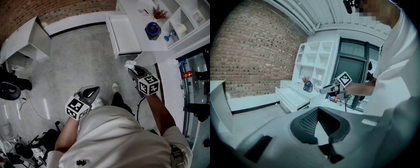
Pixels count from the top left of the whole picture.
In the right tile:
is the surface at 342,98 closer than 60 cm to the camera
Yes

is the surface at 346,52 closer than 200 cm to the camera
Yes

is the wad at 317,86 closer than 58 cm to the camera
Yes

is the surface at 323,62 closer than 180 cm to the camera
Yes

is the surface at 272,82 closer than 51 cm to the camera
No

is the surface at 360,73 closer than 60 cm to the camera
No

